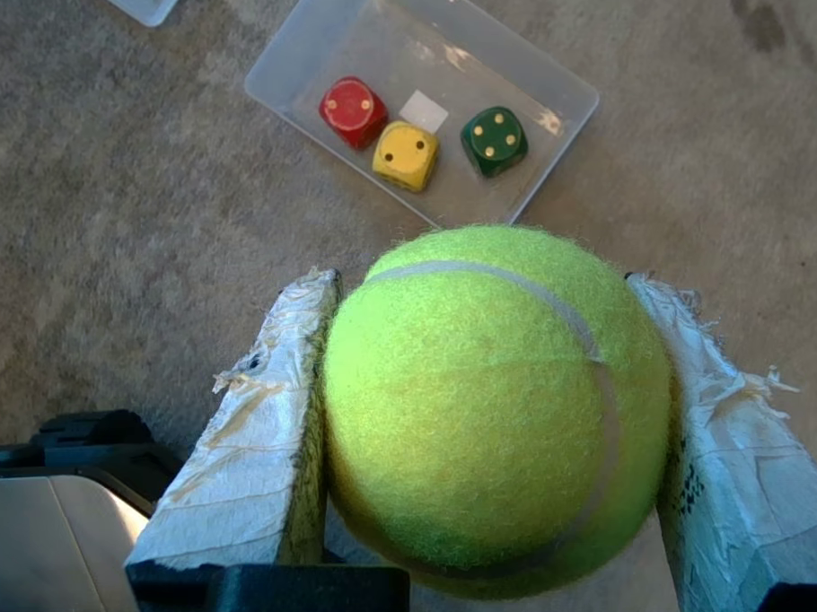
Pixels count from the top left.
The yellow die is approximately 2.1 in in width.
